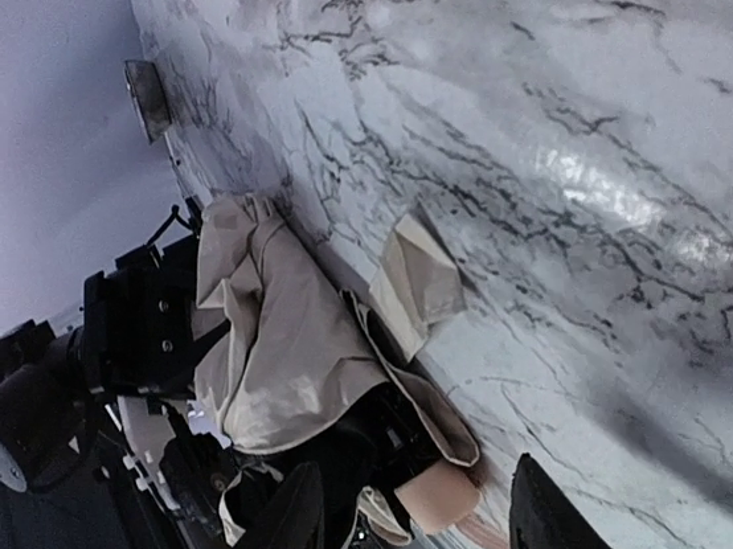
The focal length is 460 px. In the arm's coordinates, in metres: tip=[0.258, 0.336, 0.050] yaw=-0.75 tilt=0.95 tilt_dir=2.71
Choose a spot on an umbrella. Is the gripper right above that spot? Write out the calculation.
Umbrella: pixel (285, 335)
Where the gripper would land: (532, 393)
Error right in the picture ≈ -0.090 m
Error up in the picture ≈ -0.039 m, ignoring height (the point only appears above the landing spot because of the viewpoint)
Picture right, in the arm's axes = (cos(yaw), sin(yaw)) = (cos(-0.75), sin(-0.75)) = (0.732, -0.682)
Picture up, in the arm's axes = (-sin(yaw), cos(yaw)) = (0.682, 0.732)
Move = error right × picture right + error up × picture up = -0.090 × (0.732, -0.682) + (-0.039) × (0.682, 0.732) = (-0.092, 0.033) m
Goal = tip + move = (0.258, 0.336) + (-0.092, 0.033) = (0.166, 0.369) m
Length of the move = √((-0.092)² + 0.033²) = 0.098 m
Lined up (within 0.02 m)? 0.098 ≥ 0.02, so no
